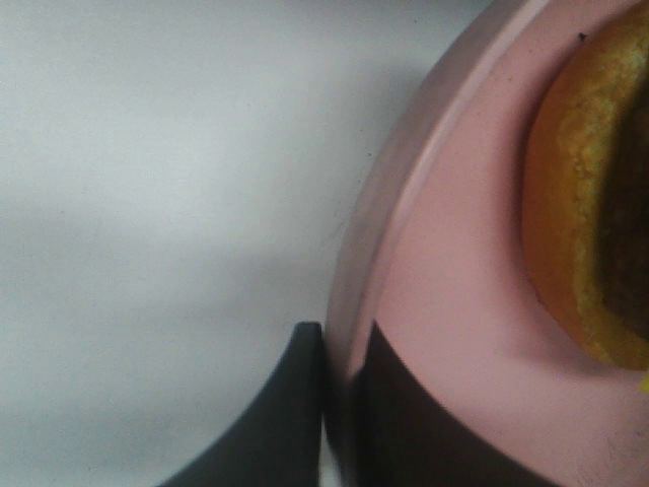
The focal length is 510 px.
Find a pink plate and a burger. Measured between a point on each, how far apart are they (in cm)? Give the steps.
Pink plate: pixel (456, 254), depth ≈ 12.6 cm
Burger: pixel (588, 202), depth ≈ 11.8 cm
Offset in the image plane ≈ 3.1 cm
Depth offset = 12.6 − 11.8 = 0.8 cm
Distance = √(offset in the image plane² + depth offset²) = √(3.1² + 0.8²) = 3.2 cm
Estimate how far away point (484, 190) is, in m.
0.125
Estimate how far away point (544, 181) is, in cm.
12.4
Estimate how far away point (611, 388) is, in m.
0.155
